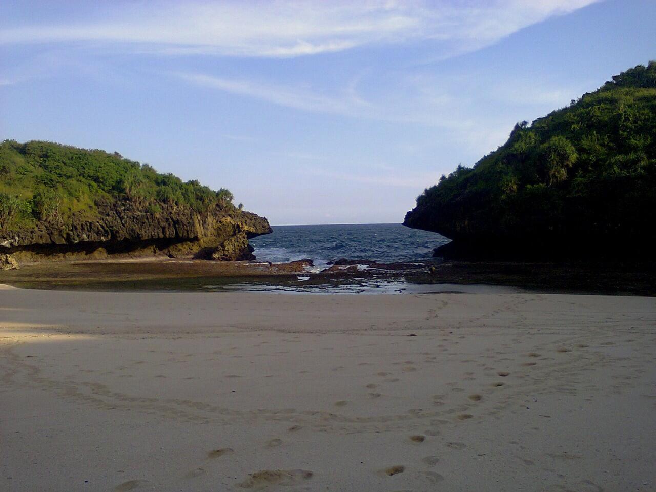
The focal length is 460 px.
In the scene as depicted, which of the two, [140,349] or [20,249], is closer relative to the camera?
[140,349]

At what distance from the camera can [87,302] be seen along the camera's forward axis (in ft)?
41.4

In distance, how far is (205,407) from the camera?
4250mm

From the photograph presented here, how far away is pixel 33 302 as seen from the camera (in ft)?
41.1

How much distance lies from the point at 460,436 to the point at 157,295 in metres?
12.2

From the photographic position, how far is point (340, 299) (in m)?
13.3

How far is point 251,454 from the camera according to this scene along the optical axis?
331cm

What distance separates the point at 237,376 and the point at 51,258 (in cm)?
2957

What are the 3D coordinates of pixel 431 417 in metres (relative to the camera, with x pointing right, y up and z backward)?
(0.89, -1.48, -3.96)

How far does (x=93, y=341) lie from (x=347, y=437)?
5290 mm

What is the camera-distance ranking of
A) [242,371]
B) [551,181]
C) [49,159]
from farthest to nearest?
1. [49,159]
2. [551,181]
3. [242,371]

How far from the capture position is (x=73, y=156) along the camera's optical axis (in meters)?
35.9

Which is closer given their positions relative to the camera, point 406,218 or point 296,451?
point 296,451

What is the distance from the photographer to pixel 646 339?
22.9 ft

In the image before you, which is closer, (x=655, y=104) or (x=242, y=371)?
(x=242, y=371)

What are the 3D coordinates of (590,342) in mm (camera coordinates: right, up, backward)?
(3938, -1441, -6902)

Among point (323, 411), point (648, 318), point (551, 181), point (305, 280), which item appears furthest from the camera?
point (551, 181)

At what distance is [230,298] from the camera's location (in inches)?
538

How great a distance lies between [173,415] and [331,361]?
7.63 feet

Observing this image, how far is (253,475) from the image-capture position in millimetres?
3029

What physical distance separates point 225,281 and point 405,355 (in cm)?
1490

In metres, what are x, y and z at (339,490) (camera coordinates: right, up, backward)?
(0.07, -1.52, -2.87)

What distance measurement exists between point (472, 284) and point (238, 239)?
69.6 ft
